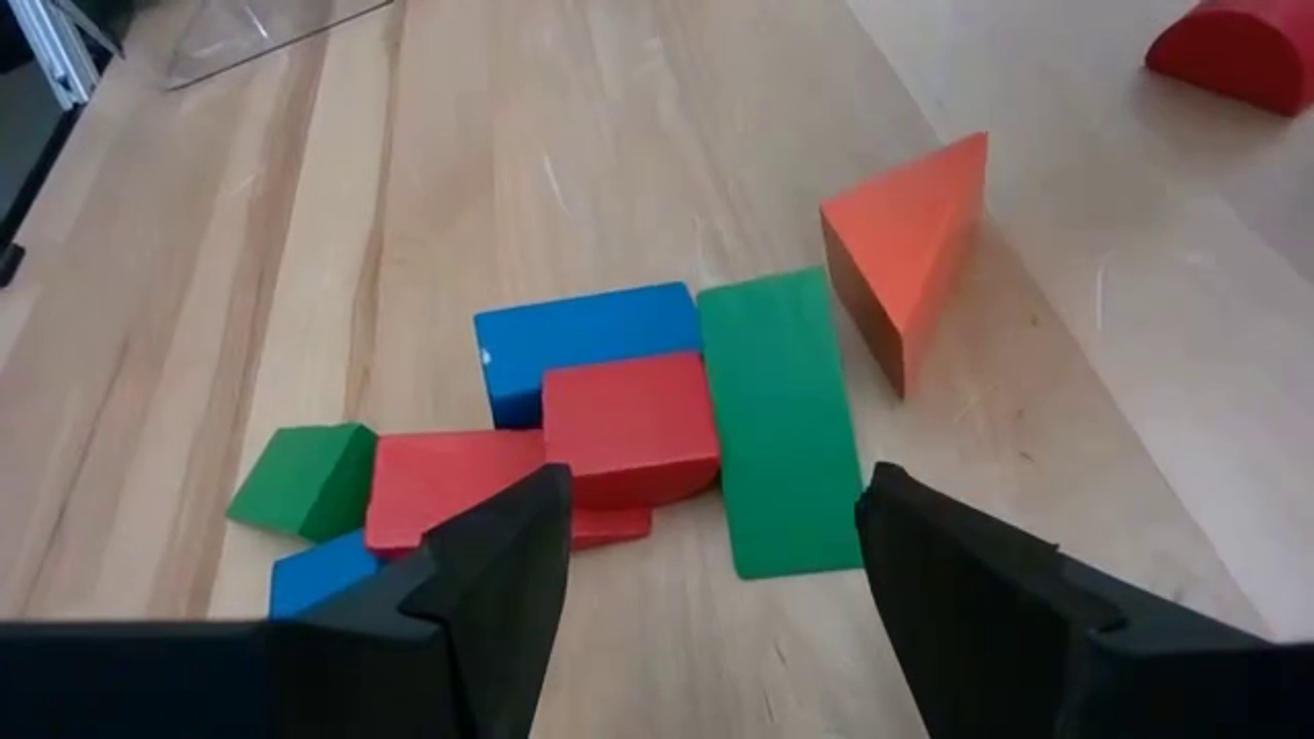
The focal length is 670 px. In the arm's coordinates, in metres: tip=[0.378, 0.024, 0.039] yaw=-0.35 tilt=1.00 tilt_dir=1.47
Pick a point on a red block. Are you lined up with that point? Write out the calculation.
Red block: at (627, 425)
Where the gripper would land if lowered vertically: (777, 564)
Error right in the image ≈ -0.027 m
Error up in the image ≈ 0.026 m
Image right, in the arm's axes = (cos(yaw), sin(yaw)) = (cos(-0.35), sin(-0.35)) = (0.939, -0.343)
Image up, in the arm's axes = (-sin(yaw), cos(yaw)) = (0.343, 0.939)
Move = error right · image right + error up · image up = -0.027 · (0.939, -0.343) + 0.026 · (0.343, 0.939) = (-0.016, 0.034) m
Goal = tip + move = (0.378, 0.024) + (-0.016, 0.034) = (0.362, 0.058) m
Distance to move = √((-0.016)² + 0.034²) = 0.038 m
Lined up (within 0.02 m)? 0.038 ≥ 0.02, so no
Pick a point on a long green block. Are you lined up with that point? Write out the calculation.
Long green block: at (781, 419)
Where the gripper would land if lowered vertically: (777, 564)
Error right in the image ≈ 0.006 m
Error up in the image ≈ 0.028 m
Image right, in the arm's axes = (cos(yaw), sin(yaw)) = (cos(-0.35), sin(-0.35)) = (0.939, -0.343)
Image up, in the arm's axes = (-sin(yaw), cos(yaw)) = (0.343, 0.939)
Move = error right · image right + error up · image up = 0.006 · (0.939, -0.343) + 0.028 · (0.343, 0.939) = (0.015, 0.024) m
Goal = tip + move = (0.378, 0.024) + (0.015, 0.024) = (0.393, 0.048) m
Distance to move = √(0.015² + 0.024²) = 0.028 m
Lined up (within 0.02 m)? 0.028 ≥ 0.02, so no
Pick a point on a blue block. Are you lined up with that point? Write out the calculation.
Blue block: at (586, 329)
Where the gripper would land if lowered vertically: (777, 564)
Error right in the image ≈ -0.042 m
Error up in the image ≈ 0.062 m
Image right, in the arm's axes = (cos(yaw), sin(yaw)) = (cos(-0.35), sin(-0.35)) = (0.939, -0.343)
Image up, in the arm's axes = (-sin(yaw), cos(yaw)) = (0.343, 0.939)
Move = error right · image right + error up · image up = -0.042 · (0.939, -0.343) + 0.062 · (0.343, 0.939) = (-0.018, 0.073) m
Goal = tip + move = (0.378, 0.024) + (-0.018, 0.073) = (0.360, 0.097) m
Distance to move = √((-0.018)² + 0.073²) = 0.075 m
Lined up (within 0.02 m)? 0.075 ≥ 0.02, so no
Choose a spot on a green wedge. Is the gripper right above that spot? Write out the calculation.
Green wedge: at (304, 479)
Where the gripper would land if lowered vertically: (777, 564)
Error right in the image ≈ -0.116 m
Error up in the image ≈ 0.026 m
Image right, in the arm's axes = (cos(yaw), sin(yaw)) = (cos(-0.35), sin(-0.35)) = (0.939, -0.343)
Image up, in the arm's axes = (-sin(yaw), cos(yaw)) = (0.343, 0.939)
Move = error right · image right + error up · image up = -0.116 · (0.939, -0.343) + 0.026 · (0.343, 0.939) = (-0.100, 0.064) m
Goal = tip + move = (0.378, 0.024) + (-0.100, 0.064) = (0.278, 0.088) m
Distance to move = √((-0.100)² + 0.064²) = 0.119 m
Lined up (within 0.02 m)? 0.119 ≥ 0.02, so no
